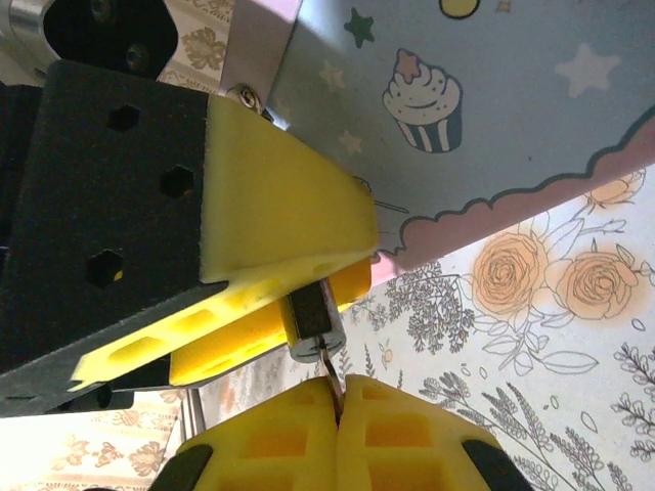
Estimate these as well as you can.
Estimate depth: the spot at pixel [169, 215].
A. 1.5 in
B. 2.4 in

B. 2.4 in

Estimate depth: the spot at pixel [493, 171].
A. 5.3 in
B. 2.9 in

B. 2.9 in

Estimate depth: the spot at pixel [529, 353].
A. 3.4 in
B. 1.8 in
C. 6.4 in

C. 6.4 in

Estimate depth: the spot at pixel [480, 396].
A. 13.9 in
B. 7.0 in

B. 7.0 in

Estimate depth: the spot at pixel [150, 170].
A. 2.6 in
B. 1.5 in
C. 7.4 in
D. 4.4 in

A. 2.6 in

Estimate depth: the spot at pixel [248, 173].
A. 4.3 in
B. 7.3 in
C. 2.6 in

C. 2.6 in

